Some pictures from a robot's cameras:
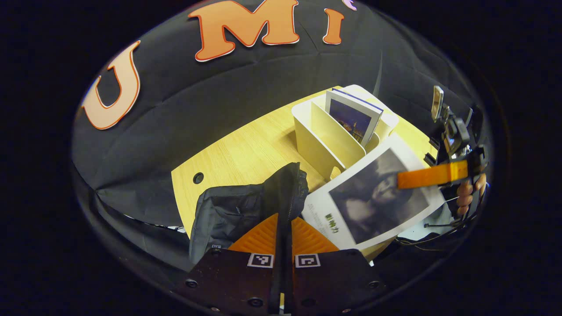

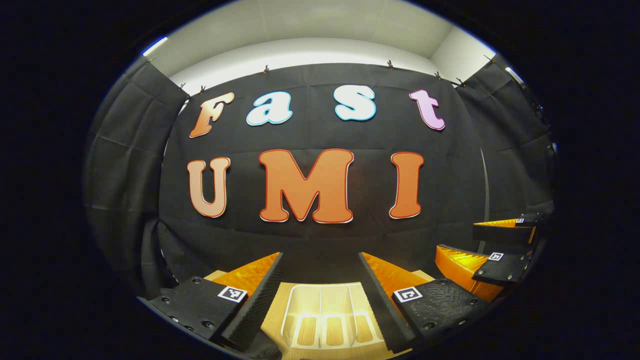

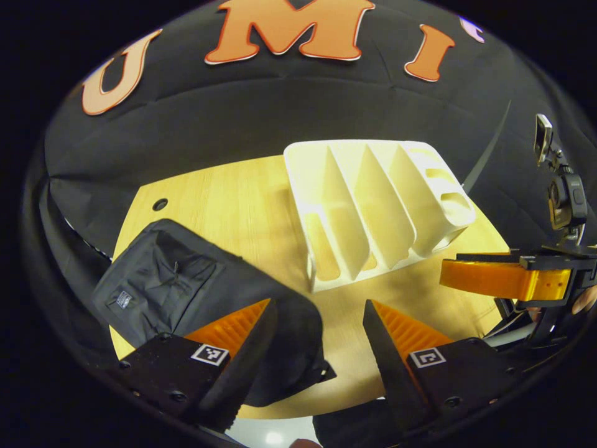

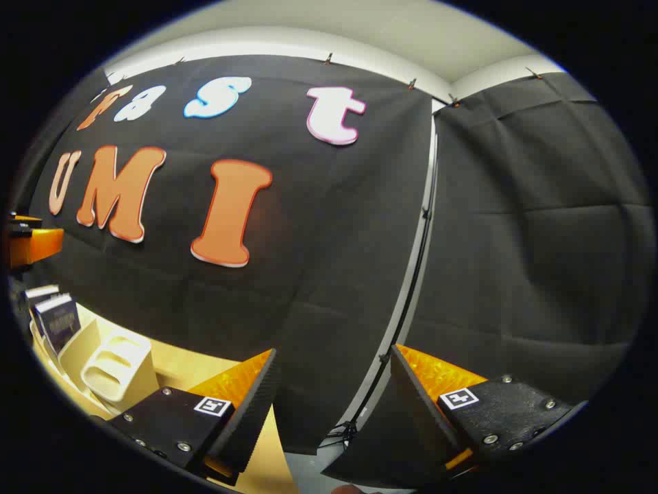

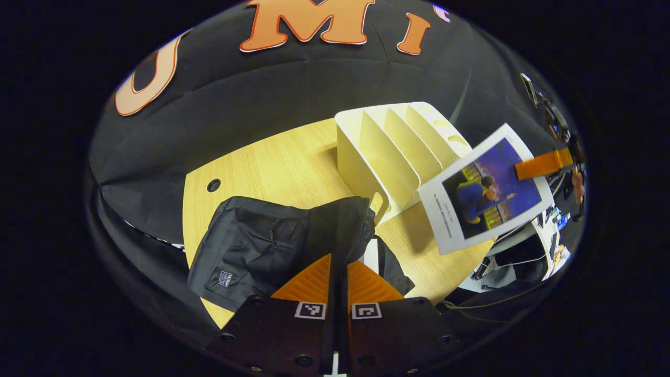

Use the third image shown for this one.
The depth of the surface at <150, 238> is thirty-two centimetres.
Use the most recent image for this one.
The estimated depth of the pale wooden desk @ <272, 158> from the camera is fifty-two centimetres.
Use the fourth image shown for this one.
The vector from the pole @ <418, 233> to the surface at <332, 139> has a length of forty centimetres.
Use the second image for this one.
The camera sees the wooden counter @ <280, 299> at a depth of forty-eight centimetres.
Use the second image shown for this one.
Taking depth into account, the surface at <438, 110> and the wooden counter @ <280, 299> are one hundred thirty-three centimetres apart.
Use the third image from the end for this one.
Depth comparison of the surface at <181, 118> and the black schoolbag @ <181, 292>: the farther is the surface at <181, 118>.
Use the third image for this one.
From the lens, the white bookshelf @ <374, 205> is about thirty-nine centimetres away.
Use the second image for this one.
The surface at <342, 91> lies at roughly sixty-five centimetres from the camera.
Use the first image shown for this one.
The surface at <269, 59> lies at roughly thirty-eight centimetres from the camera.
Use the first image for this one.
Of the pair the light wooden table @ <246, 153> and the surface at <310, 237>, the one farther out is the light wooden table @ <246, 153>.
